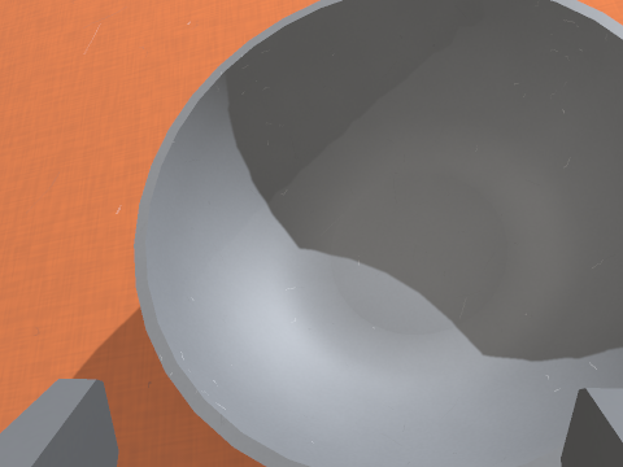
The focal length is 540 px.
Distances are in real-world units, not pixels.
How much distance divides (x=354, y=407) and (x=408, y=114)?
8.8 centimetres

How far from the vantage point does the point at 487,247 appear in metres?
0.14

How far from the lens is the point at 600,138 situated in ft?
0.43

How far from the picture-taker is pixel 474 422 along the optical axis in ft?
0.38

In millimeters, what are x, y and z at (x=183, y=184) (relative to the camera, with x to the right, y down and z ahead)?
(-34, -13, 147)

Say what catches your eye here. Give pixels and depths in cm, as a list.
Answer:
- bowl (430, 232): 15.2 cm

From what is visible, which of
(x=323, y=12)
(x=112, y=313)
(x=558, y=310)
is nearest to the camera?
(x=558, y=310)

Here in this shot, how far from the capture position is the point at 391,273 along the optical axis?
150 millimetres

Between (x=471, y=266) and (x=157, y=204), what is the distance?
0.274 feet

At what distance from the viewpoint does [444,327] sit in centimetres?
13.9

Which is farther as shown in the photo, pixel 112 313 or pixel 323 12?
pixel 112 313

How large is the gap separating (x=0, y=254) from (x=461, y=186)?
160mm

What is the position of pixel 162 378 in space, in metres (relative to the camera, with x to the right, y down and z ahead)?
(-0.043, 0.042, 0.160)

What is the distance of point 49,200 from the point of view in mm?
203

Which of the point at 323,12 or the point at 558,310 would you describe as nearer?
the point at 558,310

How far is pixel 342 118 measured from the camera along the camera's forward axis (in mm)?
167

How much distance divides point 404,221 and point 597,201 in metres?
0.05

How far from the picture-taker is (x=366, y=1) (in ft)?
0.49
